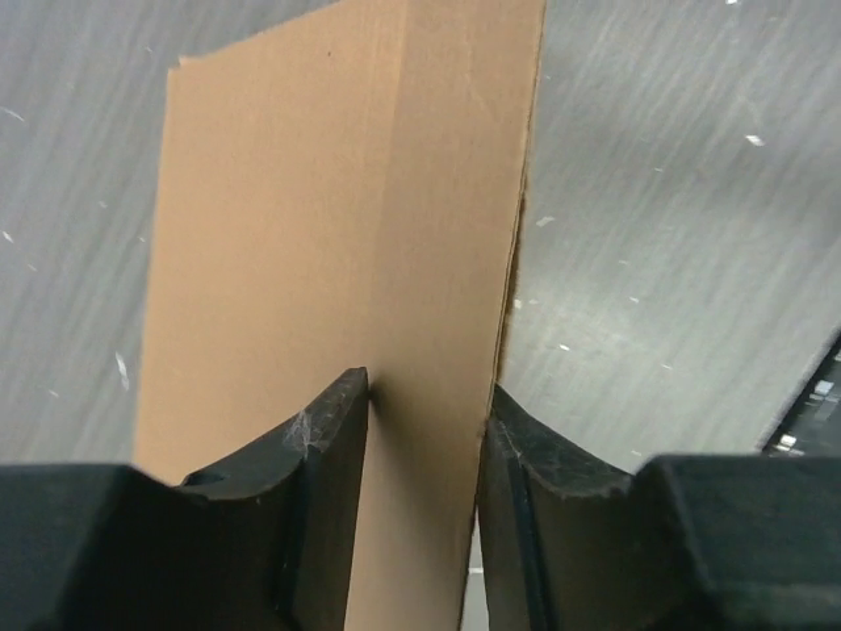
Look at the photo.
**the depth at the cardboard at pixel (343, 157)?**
Approximately 163 millimetres

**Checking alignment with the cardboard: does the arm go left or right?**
Left

